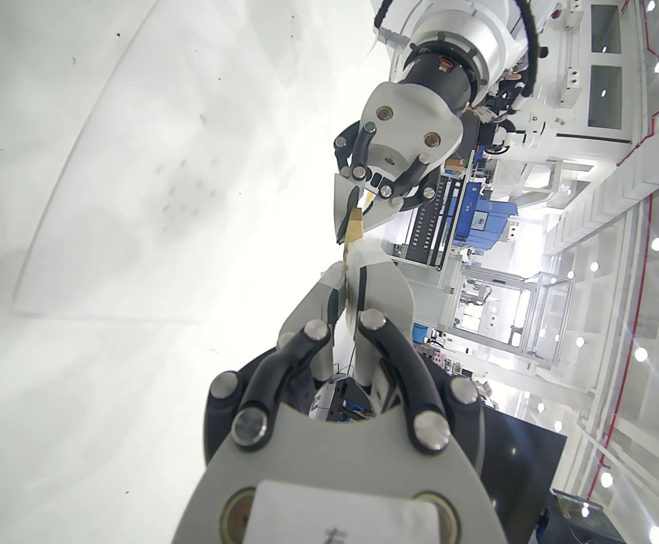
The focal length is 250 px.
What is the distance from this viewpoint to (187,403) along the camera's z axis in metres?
0.299

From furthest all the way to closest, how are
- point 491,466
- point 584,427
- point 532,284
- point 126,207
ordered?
point 584,427
point 532,284
point 491,466
point 126,207

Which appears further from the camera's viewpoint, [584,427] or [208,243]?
[584,427]

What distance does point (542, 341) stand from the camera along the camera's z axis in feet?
8.511

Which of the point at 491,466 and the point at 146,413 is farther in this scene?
the point at 491,466

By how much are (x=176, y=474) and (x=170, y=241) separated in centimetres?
32.0

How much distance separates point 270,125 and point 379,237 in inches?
99.17

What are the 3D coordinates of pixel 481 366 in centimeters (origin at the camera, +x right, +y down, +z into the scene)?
(322.3, 231.6, 524.8)

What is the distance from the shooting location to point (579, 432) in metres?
4.496

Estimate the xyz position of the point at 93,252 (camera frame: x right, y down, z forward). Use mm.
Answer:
(-202, -7, 191)

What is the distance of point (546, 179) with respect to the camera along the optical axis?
6.275 metres

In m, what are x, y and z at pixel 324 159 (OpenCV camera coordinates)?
(-0.016, -0.179, 0.433)

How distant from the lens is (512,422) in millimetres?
1601

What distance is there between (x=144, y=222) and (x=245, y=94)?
0.183 metres

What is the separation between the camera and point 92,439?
21.2 centimetres

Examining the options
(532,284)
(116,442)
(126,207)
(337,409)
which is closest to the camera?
(126,207)

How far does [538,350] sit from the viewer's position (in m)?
2.603

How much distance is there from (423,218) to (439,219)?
0.533ft

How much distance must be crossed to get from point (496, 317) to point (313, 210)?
11.247 ft

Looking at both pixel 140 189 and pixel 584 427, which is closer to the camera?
pixel 140 189

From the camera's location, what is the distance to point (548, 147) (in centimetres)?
554.1

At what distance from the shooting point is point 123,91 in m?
0.183

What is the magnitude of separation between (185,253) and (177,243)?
14 mm
